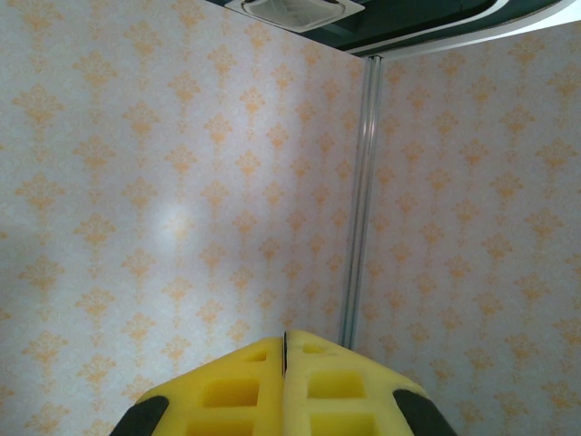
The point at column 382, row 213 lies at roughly 91.8 cm from the camera.
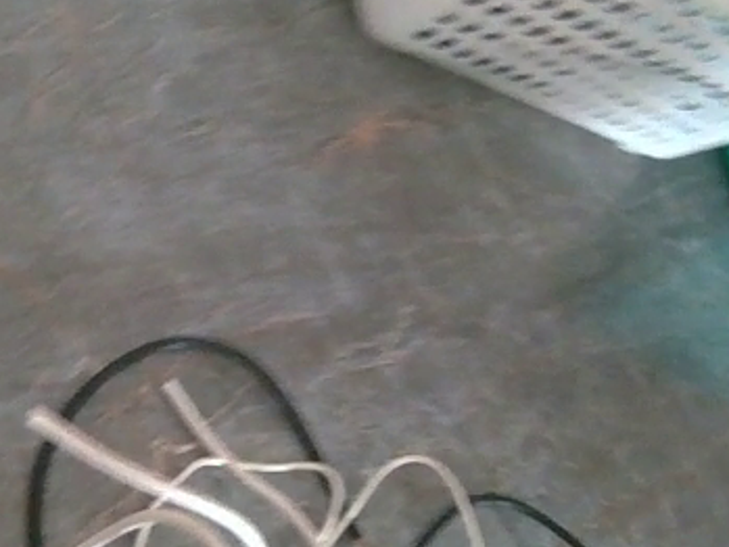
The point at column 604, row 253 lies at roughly 37.5 cm from the camera.
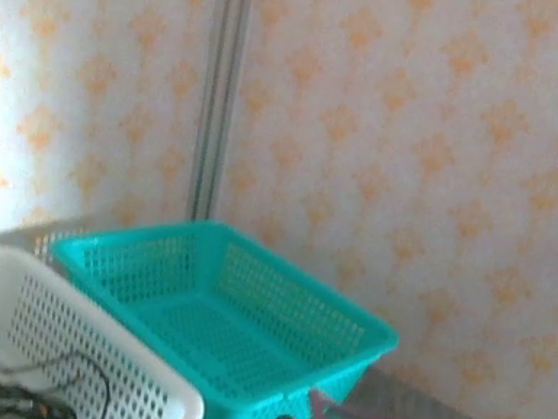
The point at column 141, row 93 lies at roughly 78.1 cm from the camera.
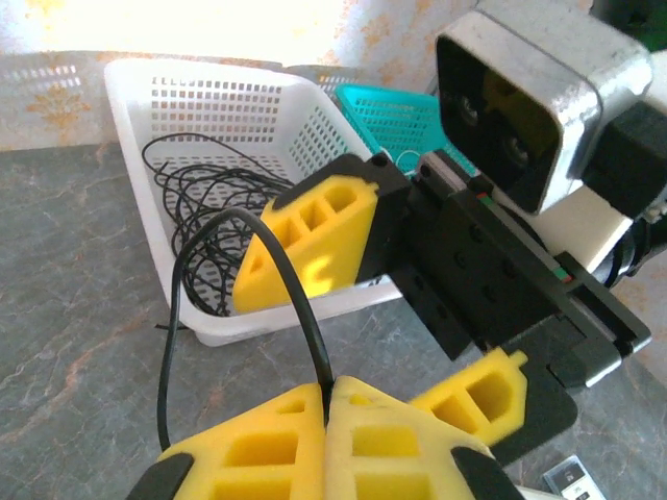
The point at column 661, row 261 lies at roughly 59.1 cm from the camera.
